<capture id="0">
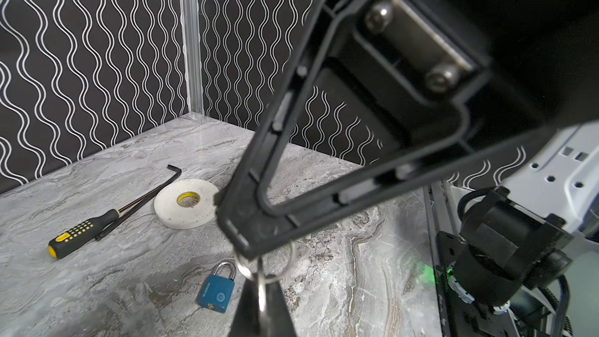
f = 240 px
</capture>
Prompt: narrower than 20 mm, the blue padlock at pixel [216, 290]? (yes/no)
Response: No.

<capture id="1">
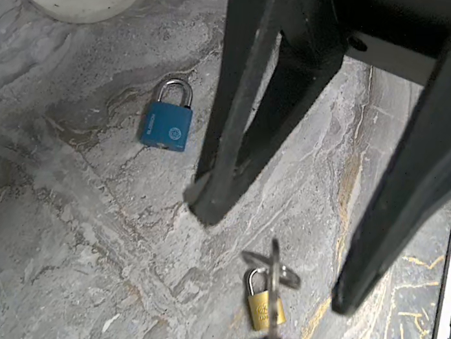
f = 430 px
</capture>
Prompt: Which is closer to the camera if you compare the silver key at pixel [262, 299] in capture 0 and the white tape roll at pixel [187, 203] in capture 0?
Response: The silver key.

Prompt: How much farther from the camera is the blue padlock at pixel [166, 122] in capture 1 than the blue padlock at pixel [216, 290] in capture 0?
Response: 63 mm.

